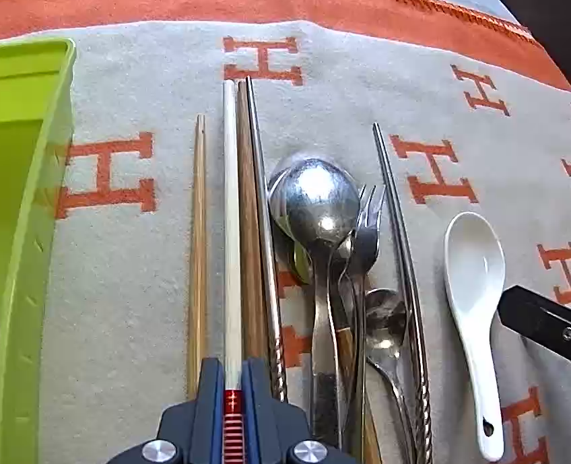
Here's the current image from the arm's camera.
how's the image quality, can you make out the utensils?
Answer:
Yes, well lit but a bit soft
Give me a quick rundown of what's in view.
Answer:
Chopsticks, metal spoons and a fork are laid out on a light grey and orange patterned cloth, with a white spoon off to the right. A bright green container sits at the left edge. Dark gripper fingers at the bottom are around a pale chopstick with a red patterned end.
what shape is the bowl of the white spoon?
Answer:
Elongated oval
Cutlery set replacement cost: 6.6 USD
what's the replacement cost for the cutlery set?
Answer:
6.6 USD
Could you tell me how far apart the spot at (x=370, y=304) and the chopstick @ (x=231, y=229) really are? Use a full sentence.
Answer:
The actual distance between the spot at (x=370, y=304) and the chopstick @ (x=231, y=229) is close to 0.064 meters.
